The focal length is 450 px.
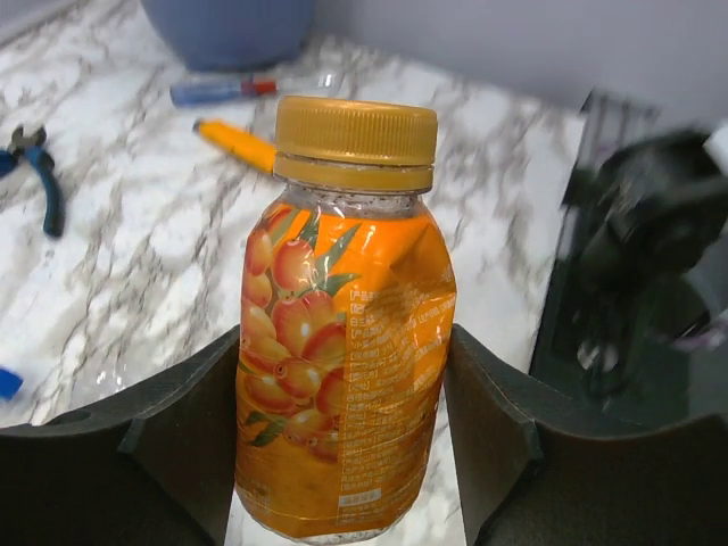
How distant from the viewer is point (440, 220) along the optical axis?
449mm

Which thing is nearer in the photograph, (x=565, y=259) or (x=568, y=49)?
(x=565, y=259)

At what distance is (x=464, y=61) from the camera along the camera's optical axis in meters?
0.62

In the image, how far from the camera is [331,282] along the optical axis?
9.5 cm

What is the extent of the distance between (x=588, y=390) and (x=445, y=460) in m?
0.13

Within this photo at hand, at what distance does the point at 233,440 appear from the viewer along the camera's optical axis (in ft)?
0.40

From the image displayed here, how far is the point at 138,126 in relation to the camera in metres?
0.49

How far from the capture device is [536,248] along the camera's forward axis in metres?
0.44

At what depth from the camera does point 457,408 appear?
0.398 feet

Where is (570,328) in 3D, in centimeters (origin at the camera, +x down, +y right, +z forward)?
(4.3, 17.5, 38.4)

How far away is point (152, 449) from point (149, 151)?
468 mm

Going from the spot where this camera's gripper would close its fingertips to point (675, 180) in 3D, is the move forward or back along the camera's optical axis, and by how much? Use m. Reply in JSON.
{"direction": "forward", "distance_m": 0.150}

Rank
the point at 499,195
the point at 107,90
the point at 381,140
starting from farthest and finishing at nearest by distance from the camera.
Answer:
the point at 107,90
the point at 499,195
the point at 381,140

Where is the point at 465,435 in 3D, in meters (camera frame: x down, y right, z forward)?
(0.039, 0.024, 0.111)

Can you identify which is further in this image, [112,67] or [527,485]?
[112,67]

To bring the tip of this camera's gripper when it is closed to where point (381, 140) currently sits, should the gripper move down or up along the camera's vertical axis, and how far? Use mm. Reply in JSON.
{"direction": "up", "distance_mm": 49}

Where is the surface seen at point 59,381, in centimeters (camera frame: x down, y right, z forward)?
(7.6, -22.8, 32.7)

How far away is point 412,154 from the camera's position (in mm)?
101

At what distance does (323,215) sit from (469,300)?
317 mm

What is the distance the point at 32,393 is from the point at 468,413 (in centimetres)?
34.5

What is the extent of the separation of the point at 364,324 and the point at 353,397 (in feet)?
0.06

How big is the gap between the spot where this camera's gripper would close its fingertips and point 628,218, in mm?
261

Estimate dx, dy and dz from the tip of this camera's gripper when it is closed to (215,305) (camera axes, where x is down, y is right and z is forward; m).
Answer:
(0.004, -0.121, 0.224)

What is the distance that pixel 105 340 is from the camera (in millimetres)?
347

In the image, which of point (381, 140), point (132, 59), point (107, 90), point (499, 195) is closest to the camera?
point (381, 140)

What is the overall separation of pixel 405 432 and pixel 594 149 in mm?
536
